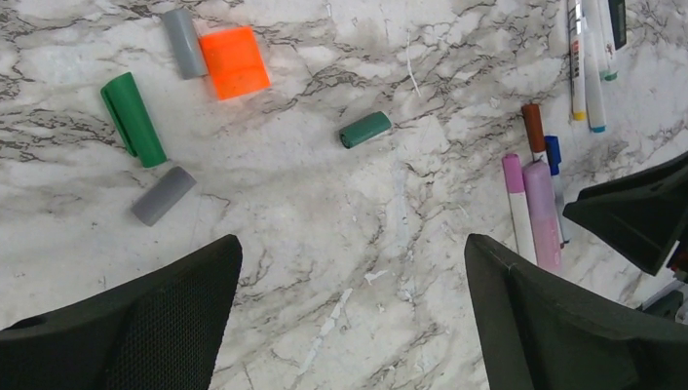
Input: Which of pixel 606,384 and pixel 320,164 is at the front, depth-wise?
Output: pixel 606,384
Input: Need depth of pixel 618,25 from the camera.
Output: 35.3 cm
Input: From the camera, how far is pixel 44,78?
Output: 18.3 cm
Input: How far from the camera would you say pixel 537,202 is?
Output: 33.1 cm
